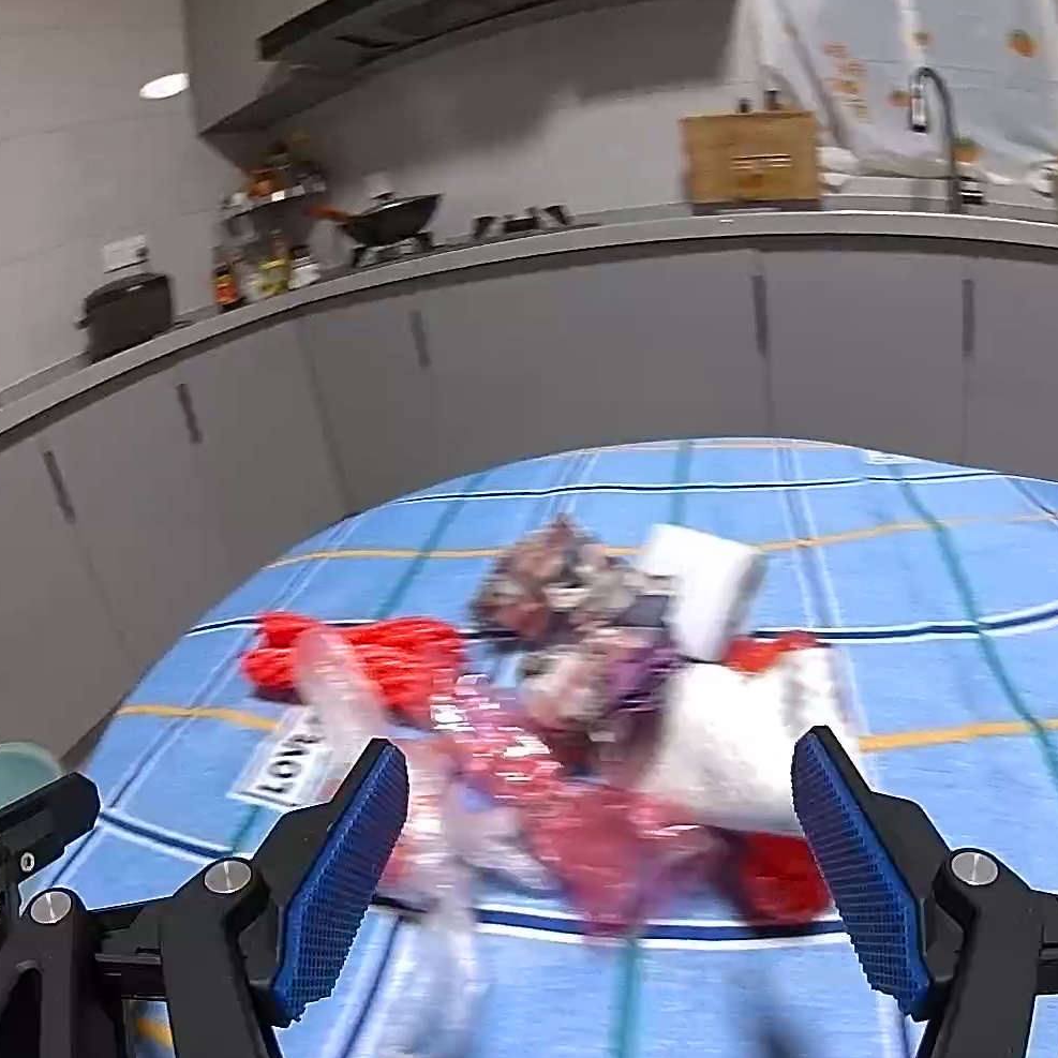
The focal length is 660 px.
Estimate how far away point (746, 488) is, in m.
0.441
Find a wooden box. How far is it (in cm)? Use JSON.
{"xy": [749, 157], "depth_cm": 144.1}
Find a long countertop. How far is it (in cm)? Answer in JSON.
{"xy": [924, 235], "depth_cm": 104.5}
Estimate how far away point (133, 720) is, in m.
0.291
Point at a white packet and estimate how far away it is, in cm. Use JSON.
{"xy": [704, 583], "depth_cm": 26.7}
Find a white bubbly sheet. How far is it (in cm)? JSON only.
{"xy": [742, 739], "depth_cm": 17.3}
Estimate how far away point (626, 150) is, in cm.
162.3
